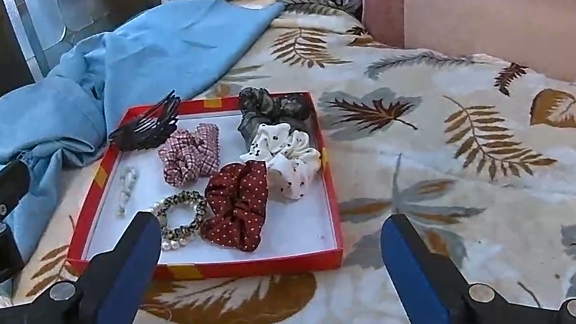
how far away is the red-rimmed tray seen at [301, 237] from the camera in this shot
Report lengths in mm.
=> 334 millimetres
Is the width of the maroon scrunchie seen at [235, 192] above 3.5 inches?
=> No
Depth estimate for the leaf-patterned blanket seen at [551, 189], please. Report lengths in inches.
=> 12.8 inches
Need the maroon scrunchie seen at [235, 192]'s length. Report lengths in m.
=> 0.083 metres
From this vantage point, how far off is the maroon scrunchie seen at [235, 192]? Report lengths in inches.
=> 13.5 inches
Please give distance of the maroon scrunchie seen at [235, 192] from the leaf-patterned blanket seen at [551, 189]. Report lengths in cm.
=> 36.1 centimetres
